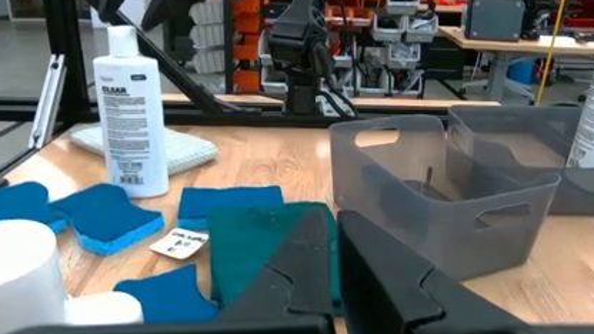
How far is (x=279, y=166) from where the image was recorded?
0.582 m

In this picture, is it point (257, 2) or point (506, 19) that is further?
point (257, 2)

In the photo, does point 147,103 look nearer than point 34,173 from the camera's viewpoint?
Yes

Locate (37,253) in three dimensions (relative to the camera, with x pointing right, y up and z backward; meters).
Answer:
(-0.055, -0.018, -0.098)

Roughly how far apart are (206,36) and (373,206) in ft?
8.215

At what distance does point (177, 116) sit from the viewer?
711 millimetres

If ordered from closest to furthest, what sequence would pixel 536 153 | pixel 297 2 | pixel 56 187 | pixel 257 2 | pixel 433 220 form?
pixel 433 220 → pixel 56 187 → pixel 536 153 → pixel 297 2 → pixel 257 2

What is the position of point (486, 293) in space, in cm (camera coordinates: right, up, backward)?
(15.0, -10.0, -36.8)

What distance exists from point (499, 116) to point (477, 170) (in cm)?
13.4

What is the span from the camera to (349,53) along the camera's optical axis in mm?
2277

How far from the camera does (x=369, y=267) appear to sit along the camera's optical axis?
0.078 m

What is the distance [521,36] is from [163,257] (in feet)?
7.498

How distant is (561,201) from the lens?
18.65 inches

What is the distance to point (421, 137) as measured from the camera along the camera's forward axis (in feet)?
1.759

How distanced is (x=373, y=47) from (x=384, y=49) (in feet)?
0.203

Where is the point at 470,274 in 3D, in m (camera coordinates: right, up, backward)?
(0.141, -0.088, -0.379)

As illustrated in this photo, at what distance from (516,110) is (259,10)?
6.717 ft

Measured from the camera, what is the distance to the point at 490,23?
6.966 ft

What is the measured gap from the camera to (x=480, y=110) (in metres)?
0.564

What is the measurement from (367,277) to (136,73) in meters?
0.411

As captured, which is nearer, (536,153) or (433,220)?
(433,220)

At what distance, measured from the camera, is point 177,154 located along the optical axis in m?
0.567

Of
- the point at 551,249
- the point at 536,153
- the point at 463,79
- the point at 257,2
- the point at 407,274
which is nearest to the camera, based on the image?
the point at 407,274
